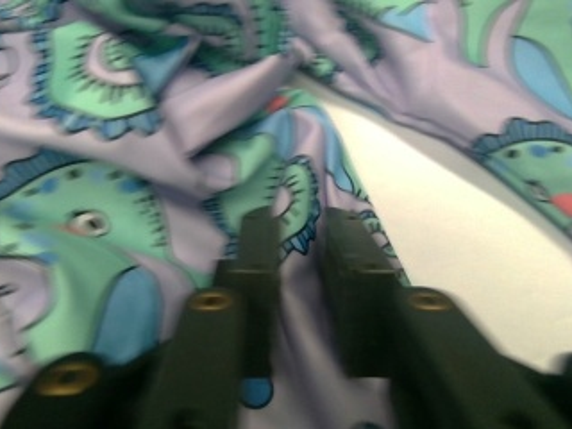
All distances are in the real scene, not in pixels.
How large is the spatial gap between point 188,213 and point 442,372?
6.7 centimetres

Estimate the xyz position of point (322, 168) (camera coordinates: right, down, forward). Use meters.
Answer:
(0.010, -0.012, 0.106)

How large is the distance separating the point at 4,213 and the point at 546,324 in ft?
0.486

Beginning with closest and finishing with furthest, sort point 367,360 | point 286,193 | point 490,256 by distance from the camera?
point 367,360, point 286,193, point 490,256

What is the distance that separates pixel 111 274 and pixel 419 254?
8.7 centimetres

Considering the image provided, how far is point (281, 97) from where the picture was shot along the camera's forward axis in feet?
0.394

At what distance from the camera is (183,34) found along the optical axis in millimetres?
118

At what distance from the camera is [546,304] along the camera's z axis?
0.384 ft

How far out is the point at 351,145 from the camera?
13.3 centimetres

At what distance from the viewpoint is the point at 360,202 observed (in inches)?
4.23

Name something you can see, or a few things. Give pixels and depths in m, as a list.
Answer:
- garment [111, 134]: 0.092 m

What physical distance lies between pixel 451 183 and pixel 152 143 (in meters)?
0.096

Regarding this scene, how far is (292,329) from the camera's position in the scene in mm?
86

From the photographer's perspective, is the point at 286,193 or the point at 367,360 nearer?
the point at 367,360

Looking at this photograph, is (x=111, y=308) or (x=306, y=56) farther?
(x=306, y=56)

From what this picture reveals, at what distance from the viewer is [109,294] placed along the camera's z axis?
0.085m

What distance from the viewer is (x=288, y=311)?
0.087 meters

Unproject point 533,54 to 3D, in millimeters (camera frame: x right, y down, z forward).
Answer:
(91, -59, 147)
